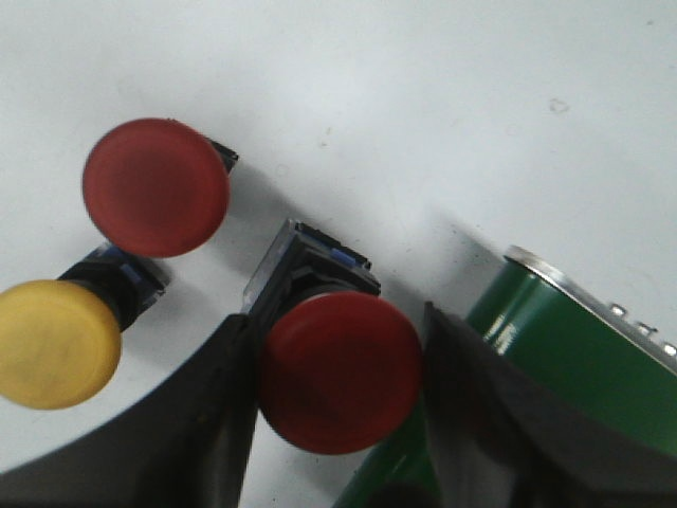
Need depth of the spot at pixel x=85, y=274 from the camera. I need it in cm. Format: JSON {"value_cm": 17.7}
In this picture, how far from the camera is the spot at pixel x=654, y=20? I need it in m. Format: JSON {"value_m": 0.238}
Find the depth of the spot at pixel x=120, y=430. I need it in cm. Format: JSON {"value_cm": 7.3}
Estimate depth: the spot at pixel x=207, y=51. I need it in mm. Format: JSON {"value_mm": 209}
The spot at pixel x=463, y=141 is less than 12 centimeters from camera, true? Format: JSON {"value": false}
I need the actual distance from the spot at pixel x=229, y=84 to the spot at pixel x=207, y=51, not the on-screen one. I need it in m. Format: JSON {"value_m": 0.015}
